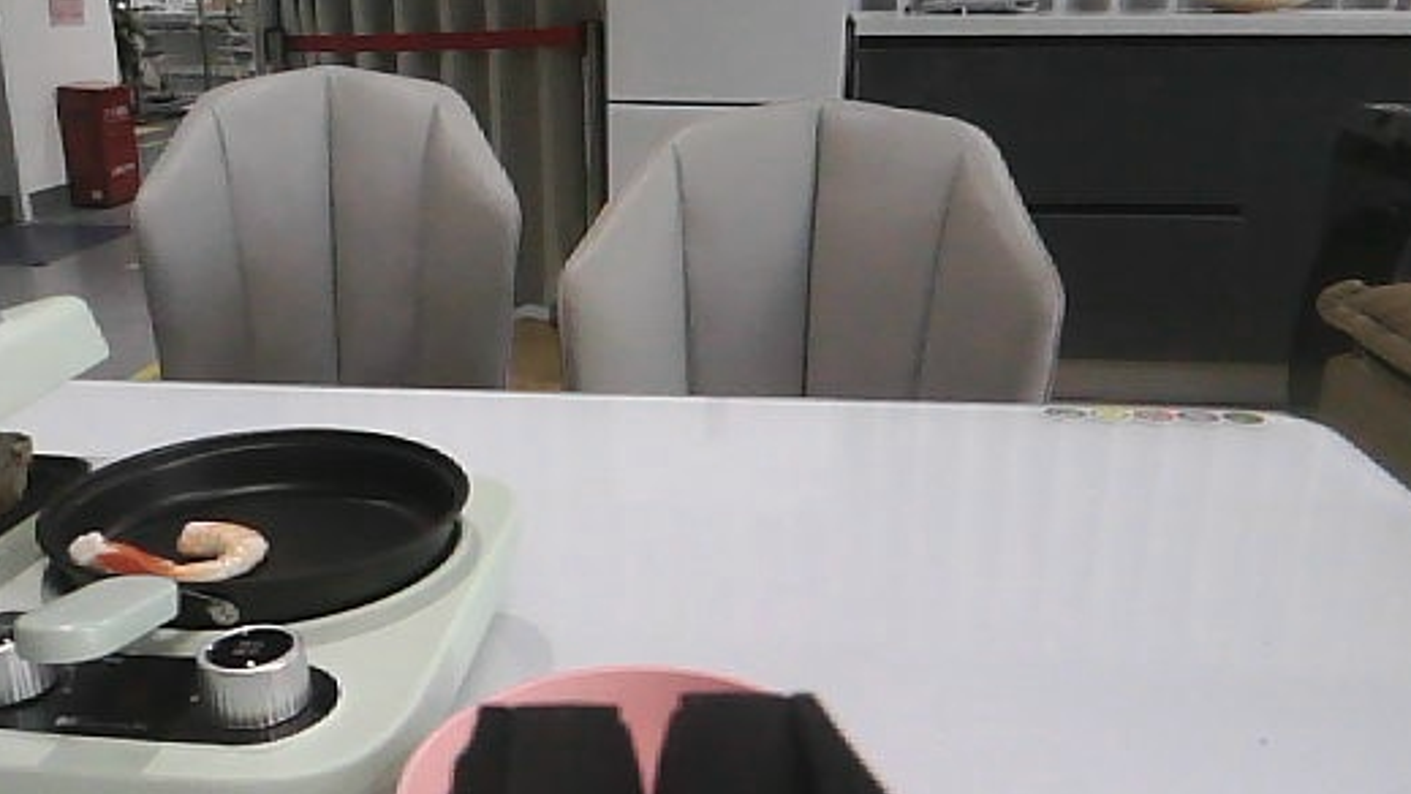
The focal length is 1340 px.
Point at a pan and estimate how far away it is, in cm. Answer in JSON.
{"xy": [262, 515], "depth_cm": 57.4}
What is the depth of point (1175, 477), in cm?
76.9
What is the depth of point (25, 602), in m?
0.486
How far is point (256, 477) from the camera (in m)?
0.599
